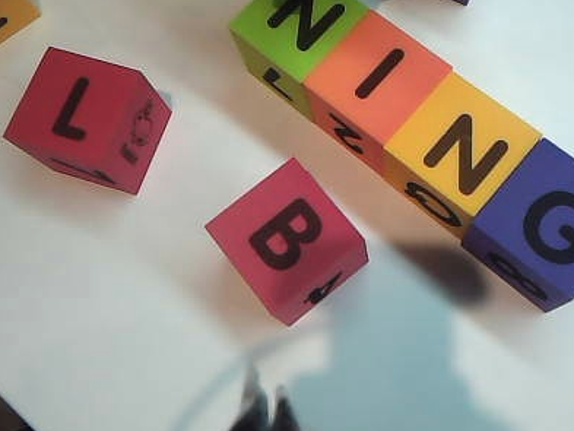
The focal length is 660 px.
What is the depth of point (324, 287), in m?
0.30
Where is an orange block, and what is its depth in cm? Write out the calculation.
Location: (367, 88)
Edge pixels: (335, 137), (410, 36)
Size in pixels = √((410 − 335)² + (137 − 36)²) = 126 px
Actual size ≈ 6.3 cm
Depth = focal length × actual size / size in pixels = 660 × 6.3 / 126 = 33.0 cm
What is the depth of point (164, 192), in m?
0.35
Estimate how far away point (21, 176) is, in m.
0.36
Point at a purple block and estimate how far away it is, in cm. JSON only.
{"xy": [554, 219], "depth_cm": 28.0}
